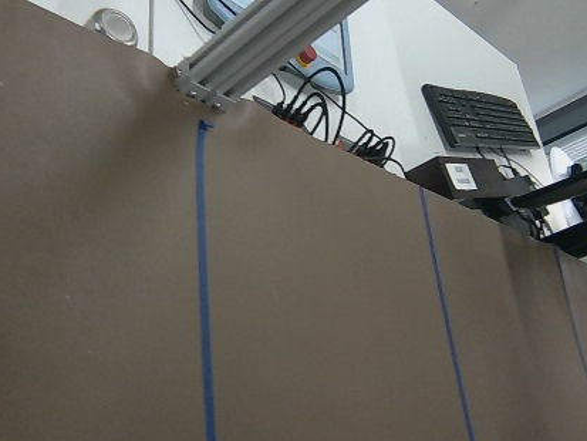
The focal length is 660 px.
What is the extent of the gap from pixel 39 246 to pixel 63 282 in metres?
0.033

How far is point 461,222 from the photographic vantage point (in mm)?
1008

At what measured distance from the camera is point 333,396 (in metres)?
0.674

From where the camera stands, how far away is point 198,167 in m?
0.656

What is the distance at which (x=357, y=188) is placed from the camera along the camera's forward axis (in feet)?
2.765

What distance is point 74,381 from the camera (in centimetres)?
49.0

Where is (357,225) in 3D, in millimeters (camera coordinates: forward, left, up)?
(814, -79, -6)

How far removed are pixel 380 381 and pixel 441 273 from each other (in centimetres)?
23.2

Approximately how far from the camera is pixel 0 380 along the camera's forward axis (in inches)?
17.86

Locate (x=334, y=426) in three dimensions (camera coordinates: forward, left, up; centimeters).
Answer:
(65.9, -4.0, -20.1)

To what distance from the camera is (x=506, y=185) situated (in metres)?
1.285

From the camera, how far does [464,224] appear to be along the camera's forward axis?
101.3 centimetres

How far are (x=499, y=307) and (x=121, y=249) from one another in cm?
63.3

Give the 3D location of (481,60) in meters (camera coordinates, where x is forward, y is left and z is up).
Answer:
(1.640, -0.472, 0.402)

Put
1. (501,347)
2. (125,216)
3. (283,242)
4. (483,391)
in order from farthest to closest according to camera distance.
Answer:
1. (501,347)
2. (483,391)
3. (283,242)
4. (125,216)

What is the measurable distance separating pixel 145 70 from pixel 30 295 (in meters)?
0.268

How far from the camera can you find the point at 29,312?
0.484 metres

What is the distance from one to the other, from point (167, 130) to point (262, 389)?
0.263m

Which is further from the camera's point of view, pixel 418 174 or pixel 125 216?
pixel 418 174

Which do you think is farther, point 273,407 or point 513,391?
point 513,391

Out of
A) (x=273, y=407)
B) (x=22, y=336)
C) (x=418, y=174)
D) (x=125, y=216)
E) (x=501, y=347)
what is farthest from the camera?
(x=418, y=174)

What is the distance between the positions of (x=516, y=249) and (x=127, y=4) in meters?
0.728

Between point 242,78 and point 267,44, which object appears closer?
point 267,44
